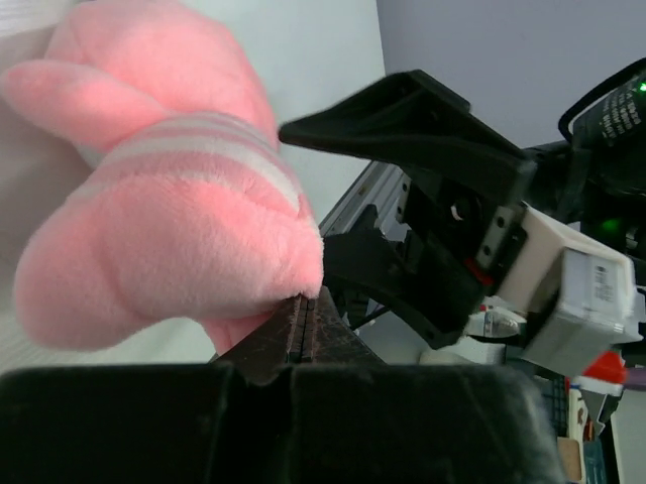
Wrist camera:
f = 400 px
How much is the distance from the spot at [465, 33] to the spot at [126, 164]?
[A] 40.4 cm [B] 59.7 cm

B

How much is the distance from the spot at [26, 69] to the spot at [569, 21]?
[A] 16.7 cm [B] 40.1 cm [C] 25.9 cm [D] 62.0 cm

D

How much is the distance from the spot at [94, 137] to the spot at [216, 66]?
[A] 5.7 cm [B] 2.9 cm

A

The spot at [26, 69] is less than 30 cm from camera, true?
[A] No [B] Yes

B

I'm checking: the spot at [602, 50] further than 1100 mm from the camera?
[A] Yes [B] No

B

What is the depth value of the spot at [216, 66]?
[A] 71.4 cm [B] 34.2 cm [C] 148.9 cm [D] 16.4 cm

D

